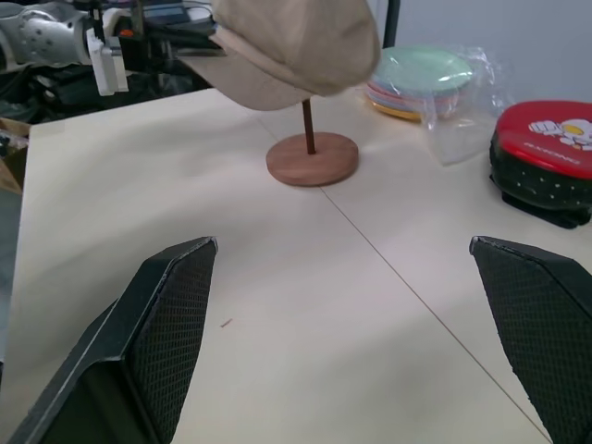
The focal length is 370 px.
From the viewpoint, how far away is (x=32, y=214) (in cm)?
50.0

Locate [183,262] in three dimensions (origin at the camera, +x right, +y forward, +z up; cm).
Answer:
(-2.2, 7.5, -0.8)

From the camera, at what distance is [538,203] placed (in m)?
0.46

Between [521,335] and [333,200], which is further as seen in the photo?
[333,200]

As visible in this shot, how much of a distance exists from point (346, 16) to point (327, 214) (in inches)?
8.99

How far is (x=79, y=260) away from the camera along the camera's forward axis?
0.43m

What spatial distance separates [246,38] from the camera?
0.39 metres

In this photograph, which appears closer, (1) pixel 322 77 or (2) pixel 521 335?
(2) pixel 521 335

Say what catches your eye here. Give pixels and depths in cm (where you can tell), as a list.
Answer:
- plastic bag (421, 78)
- thin rod (308, 125): 52.0 cm

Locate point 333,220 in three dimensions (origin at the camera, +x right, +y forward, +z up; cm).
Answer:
(5.3, 47.2, 0.1)

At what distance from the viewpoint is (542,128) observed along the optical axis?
0.51 meters

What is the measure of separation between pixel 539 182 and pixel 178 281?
499 millimetres

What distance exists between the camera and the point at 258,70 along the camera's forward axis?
41.1 centimetres

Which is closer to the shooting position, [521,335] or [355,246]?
[521,335]

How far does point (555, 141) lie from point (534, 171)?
74 millimetres

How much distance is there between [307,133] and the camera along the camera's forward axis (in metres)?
0.53

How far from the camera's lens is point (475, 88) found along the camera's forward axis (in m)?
0.64
